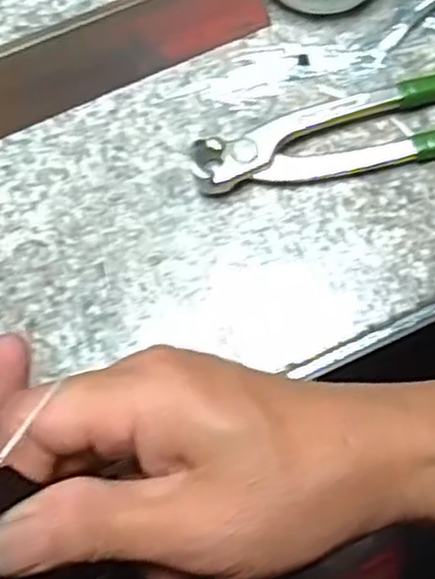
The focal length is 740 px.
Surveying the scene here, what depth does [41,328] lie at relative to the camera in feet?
1.110

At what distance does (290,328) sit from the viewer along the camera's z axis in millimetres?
325

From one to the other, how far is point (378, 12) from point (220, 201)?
13.2cm

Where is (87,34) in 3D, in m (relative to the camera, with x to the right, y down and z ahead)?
(-0.063, -0.122, 0.354)

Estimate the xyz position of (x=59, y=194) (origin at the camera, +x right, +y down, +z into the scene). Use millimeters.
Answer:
(-72, -45, 355)

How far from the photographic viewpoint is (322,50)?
0.362 m

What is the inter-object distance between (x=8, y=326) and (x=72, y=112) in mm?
106

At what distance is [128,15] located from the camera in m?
0.352

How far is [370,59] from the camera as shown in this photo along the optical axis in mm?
357

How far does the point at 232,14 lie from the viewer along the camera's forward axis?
1.185ft

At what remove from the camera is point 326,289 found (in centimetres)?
32.8

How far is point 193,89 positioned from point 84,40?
0.056m

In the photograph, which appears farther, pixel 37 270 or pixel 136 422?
pixel 37 270

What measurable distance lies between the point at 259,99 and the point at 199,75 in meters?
0.033

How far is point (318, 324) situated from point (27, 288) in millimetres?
129

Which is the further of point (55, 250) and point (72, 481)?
point (55, 250)

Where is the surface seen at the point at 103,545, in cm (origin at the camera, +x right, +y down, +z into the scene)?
(-2.9, 6.7, 21.8)

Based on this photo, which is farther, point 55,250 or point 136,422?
point 55,250

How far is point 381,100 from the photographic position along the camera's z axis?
0.337m

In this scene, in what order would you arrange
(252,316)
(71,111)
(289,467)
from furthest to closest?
1. (71,111)
2. (252,316)
3. (289,467)

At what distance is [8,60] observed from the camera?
1.150 feet

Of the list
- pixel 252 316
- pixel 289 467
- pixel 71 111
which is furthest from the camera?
pixel 71 111

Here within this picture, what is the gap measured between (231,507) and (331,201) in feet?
0.552
